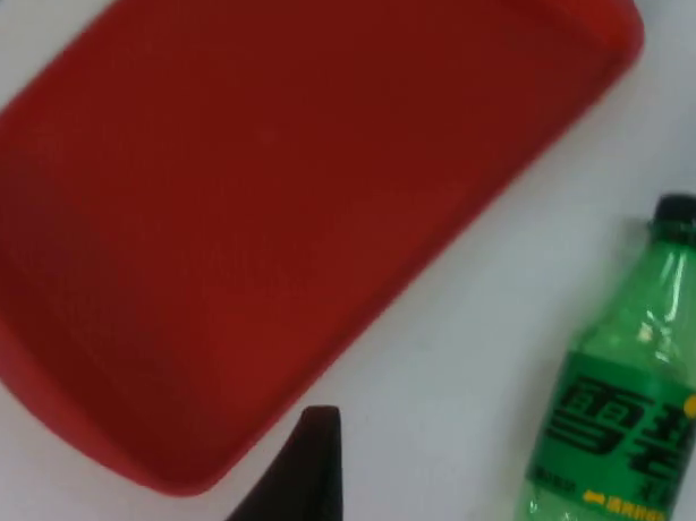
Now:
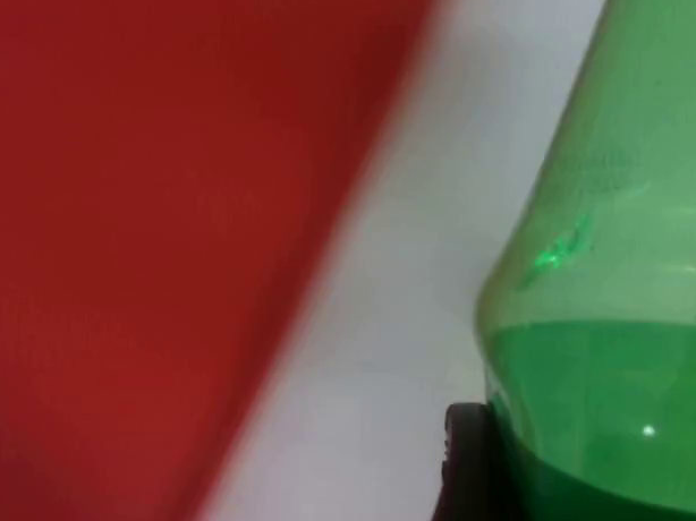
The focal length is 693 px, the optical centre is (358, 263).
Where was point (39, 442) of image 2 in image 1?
[149, 346]
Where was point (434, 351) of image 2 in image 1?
[442, 325]
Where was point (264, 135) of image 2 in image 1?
[363, 172]
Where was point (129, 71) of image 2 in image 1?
[285, 118]
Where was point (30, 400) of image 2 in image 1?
[151, 316]
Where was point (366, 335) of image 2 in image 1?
[399, 309]
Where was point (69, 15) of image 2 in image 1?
[255, 77]
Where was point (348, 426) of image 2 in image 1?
[374, 366]
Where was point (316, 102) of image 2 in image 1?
[401, 160]
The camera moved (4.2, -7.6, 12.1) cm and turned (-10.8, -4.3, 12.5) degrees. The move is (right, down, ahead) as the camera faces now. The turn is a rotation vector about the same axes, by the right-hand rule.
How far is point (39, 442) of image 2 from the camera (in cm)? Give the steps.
Same point in image 1: (149, 346)
Lens distortion: small
Corrected for the turn = (149, 346) rotated by (10.8, 4.3, -12.5) degrees = (214, 252)
Parallax in y = 252 − 442 = -190 px
Pixels from centre = 252 − 263 = -11 px
Depth = (focal length × move down − pixels from centre × move ahead) ÷ parallax = (693 × (-7.6) − (-11) × 12.1) ÷ (-190) = (-5266.8 − (-133.1)) ÷ (-190) = -5133.7 ÷ (-190) = 27.0 cm
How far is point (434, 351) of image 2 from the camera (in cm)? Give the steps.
Same point in image 1: (442, 325)
Lens distortion: small
Corrected for the turn = (442, 325) rotated by (10.8, 4.3, -12.5) degrees = (493, 169)
Parallax in y = 169 − 351 = -182 px
Pixels from centre = 169 − 263 = -94 px
Depth = (focal length × move down − pixels from centre × move ahead) ÷ parallax = (693 × (-7.6) − (-94) × 12.1) ÷ (-182) = (-5266.8 − (-1137.4)) ÷ (-182) = -4129.4 ÷ (-182) = 22.7 cm
